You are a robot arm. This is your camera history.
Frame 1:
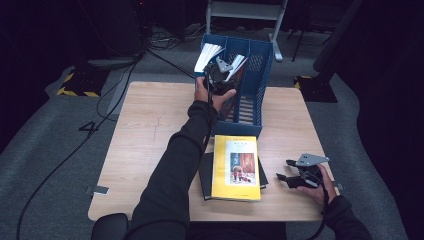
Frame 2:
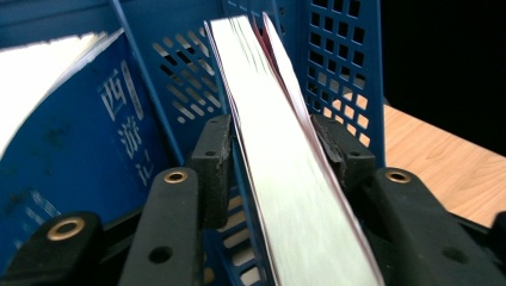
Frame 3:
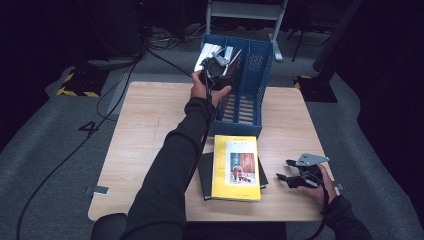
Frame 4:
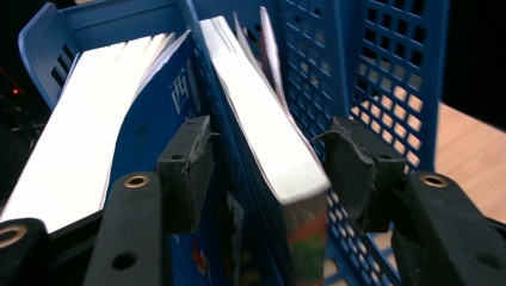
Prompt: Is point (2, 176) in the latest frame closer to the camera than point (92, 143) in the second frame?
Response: No.

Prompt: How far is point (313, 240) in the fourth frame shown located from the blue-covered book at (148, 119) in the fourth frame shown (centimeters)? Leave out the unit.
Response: 10.0

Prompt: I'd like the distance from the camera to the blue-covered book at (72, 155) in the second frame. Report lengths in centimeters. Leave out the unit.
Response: 11.9

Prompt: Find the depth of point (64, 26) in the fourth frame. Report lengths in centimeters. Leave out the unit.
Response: 17.7

